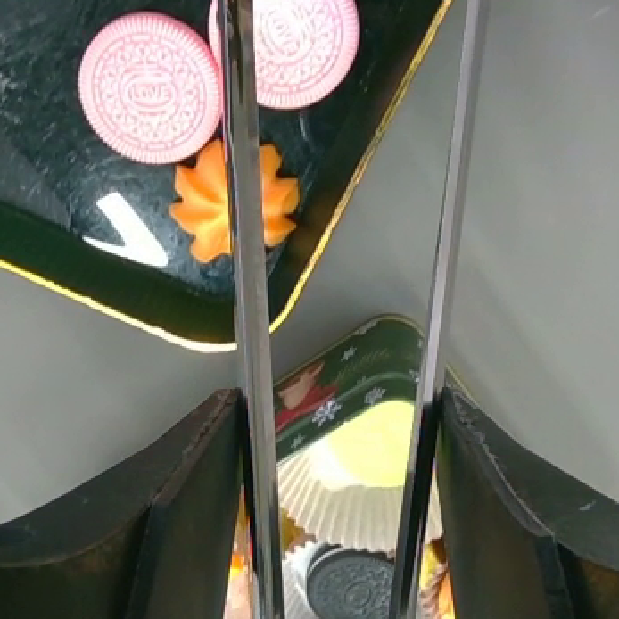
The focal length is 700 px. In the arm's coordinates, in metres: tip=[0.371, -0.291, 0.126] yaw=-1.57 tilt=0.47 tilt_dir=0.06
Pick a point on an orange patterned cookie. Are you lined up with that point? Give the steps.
Orange patterned cookie: pixel (200, 213)
Spot straight below the gripper: (350, 252)
Error right in the picture ≈ -0.049 m
Error up in the picture ≈ 0.018 m
Picture right, in the arm's axes = (cos(yaw), sin(yaw)) = (cos(-1.57), sin(-1.57)) = (0.001, -1.000)
Picture up, in the arm's axes = (-sin(yaw), cos(yaw)) = (1.000, 0.001)
Move = error right × picture right + error up × picture up = -0.049 × (0.001, -1.000) + 0.018 × (1.000, 0.001) = (0.018, 0.049) m
Goal = tip + move = (0.371, -0.291) + (0.018, 0.049) = (0.389, -0.242) m
Length of the move = √(0.018² + 0.049²) = 0.052 m
Lined up (within 0.02 m)? 0.052 ≥ 0.02, so no
